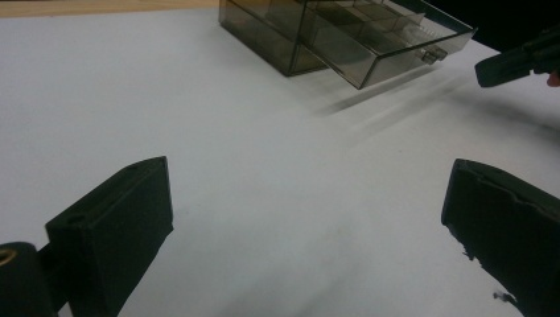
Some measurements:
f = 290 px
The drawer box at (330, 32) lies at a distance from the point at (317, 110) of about 0.066 m.
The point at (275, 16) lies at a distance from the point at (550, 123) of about 0.347 m.
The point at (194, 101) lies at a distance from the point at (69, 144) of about 0.091 m.
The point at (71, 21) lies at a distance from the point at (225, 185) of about 0.248 m.
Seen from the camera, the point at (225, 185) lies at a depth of 0.176 m.
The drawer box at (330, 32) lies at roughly 0.240 m from the camera.
